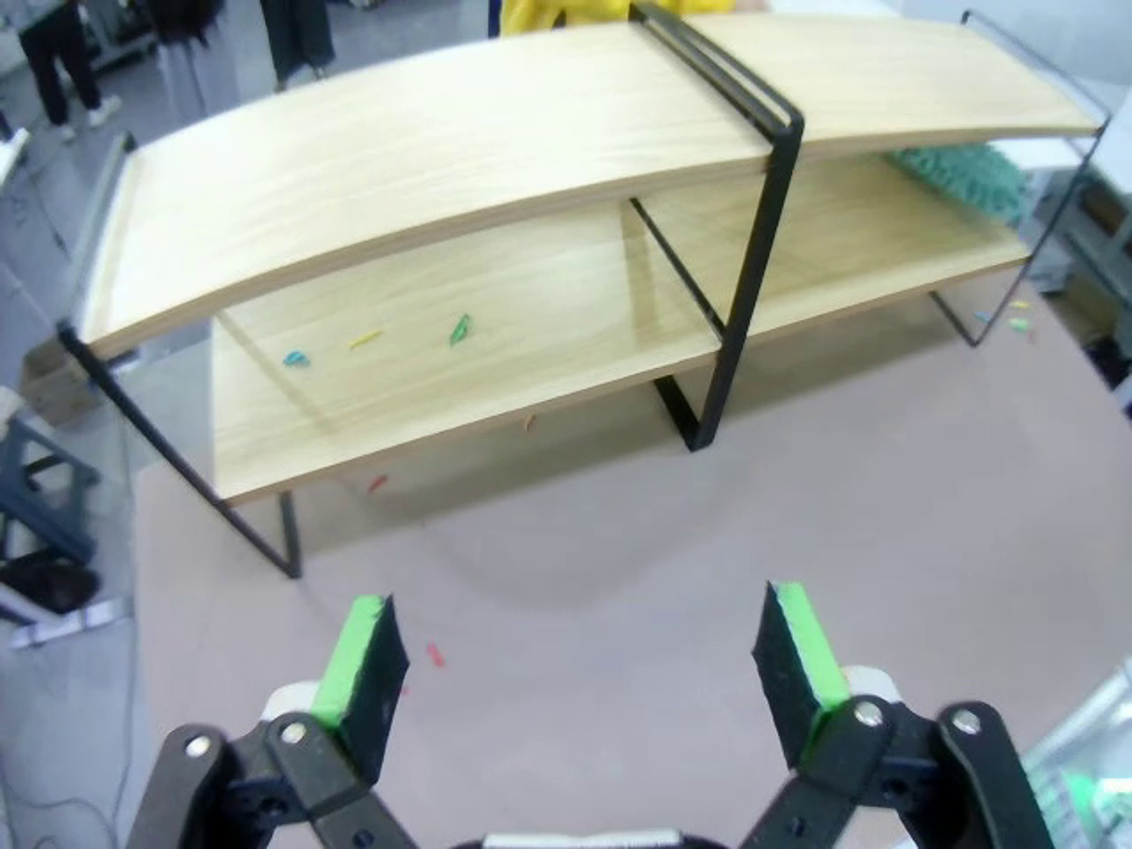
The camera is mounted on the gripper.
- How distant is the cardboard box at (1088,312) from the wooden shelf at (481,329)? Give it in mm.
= 2325
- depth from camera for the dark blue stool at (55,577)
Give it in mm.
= 1276
